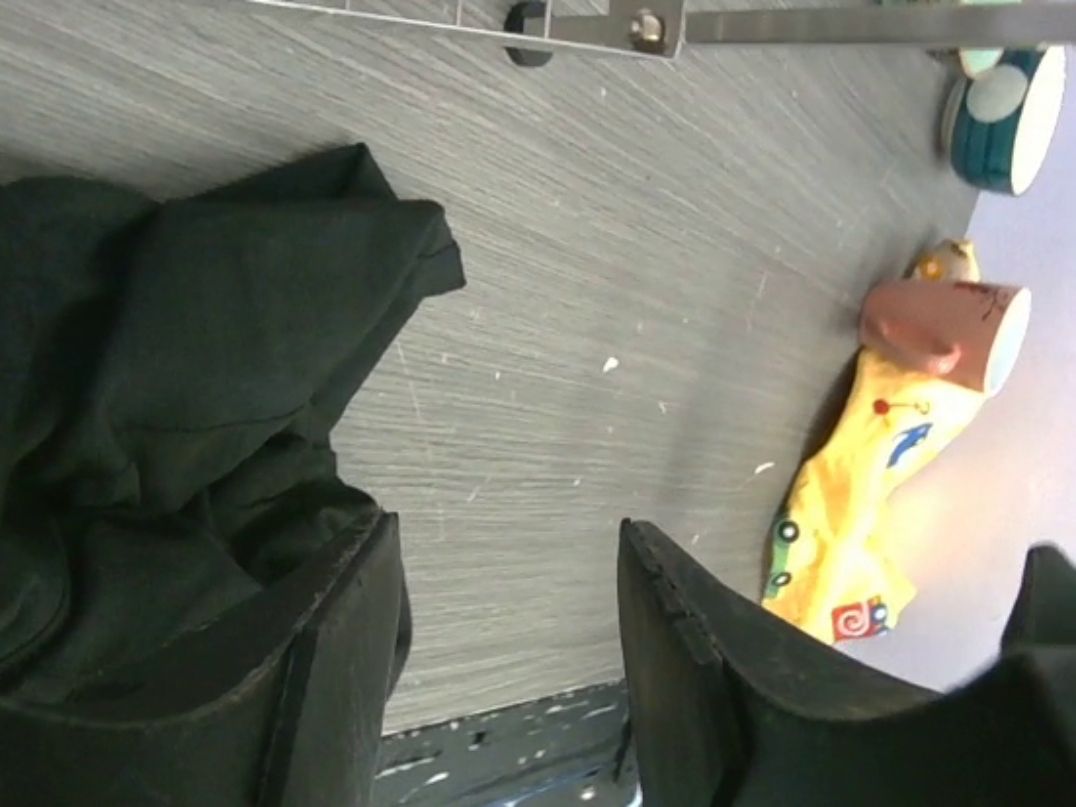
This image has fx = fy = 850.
Q: If the mug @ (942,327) must leave the photo by the nearest side, which way does it travel, right or left?
A: right
Q: If the image were mistakenly rotated 180 degrees, which side of centre would the mug land on, right or left?
A: left
